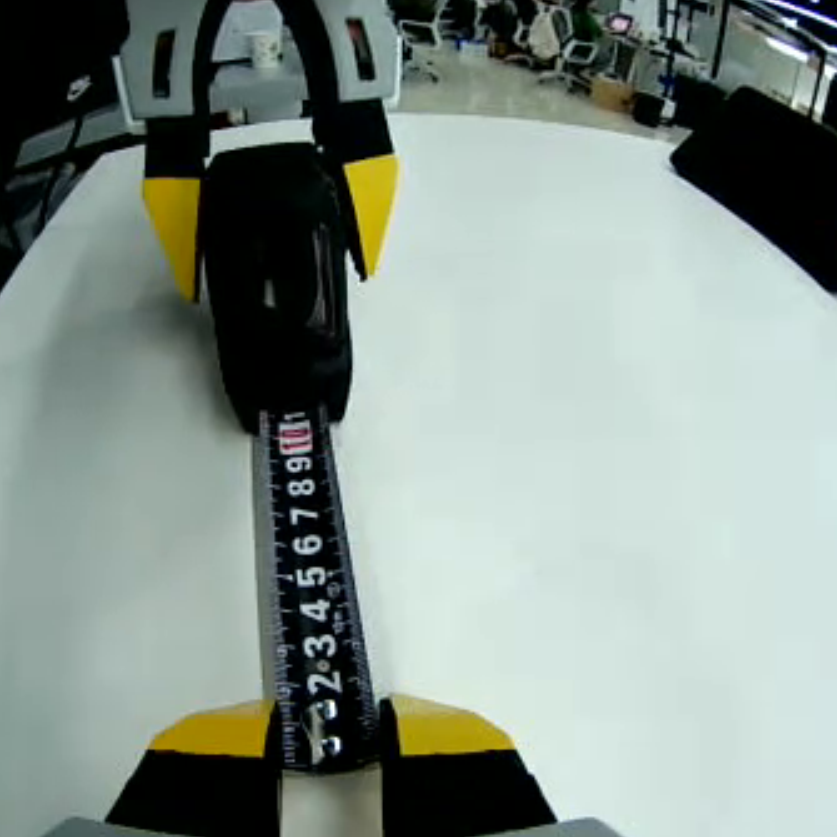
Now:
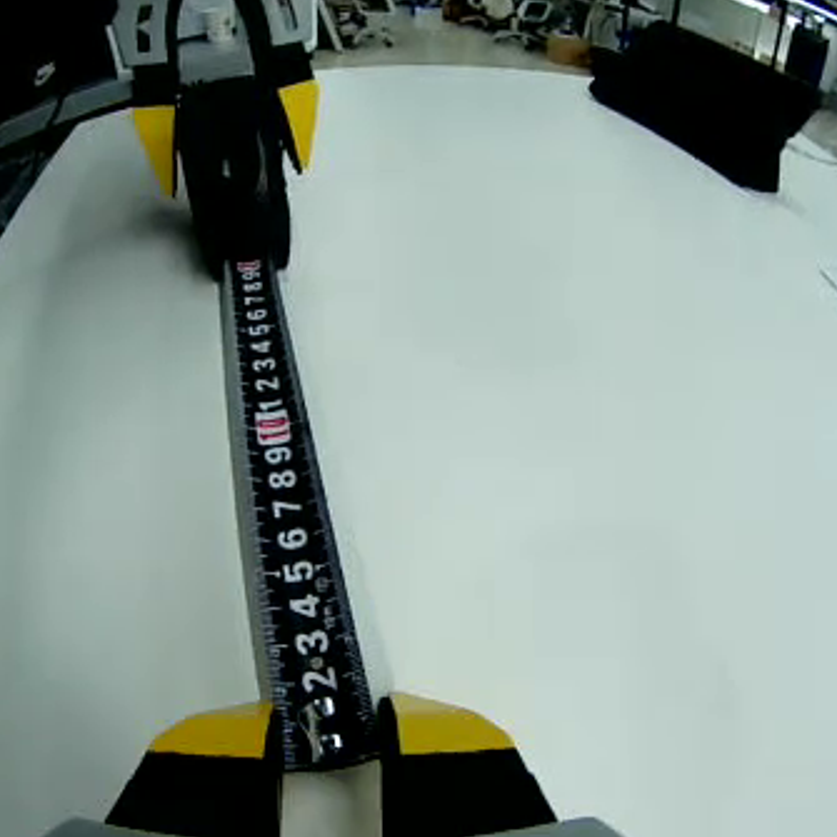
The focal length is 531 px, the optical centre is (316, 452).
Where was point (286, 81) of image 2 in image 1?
[355, 154]
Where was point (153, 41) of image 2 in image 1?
[175, 84]
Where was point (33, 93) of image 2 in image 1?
[63, 109]
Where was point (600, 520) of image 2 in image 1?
[682, 806]
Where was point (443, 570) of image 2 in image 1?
out of view
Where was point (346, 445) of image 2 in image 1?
hidden
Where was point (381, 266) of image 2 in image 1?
[458, 423]
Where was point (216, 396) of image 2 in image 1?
[238, 621]
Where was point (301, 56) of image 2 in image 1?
[376, 117]
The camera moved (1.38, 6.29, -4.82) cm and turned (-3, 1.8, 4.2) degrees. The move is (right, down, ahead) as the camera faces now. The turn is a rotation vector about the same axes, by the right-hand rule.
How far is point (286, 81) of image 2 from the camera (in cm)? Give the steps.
Match in image 1: (355, 154)
Lens distortion: too large to triangulate
Depth ≈ 20.9 cm
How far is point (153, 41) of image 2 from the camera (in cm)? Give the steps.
Match in image 1: (175, 84)
Lens distortion: too large to triangulate
Depth ≈ 18.2 cm
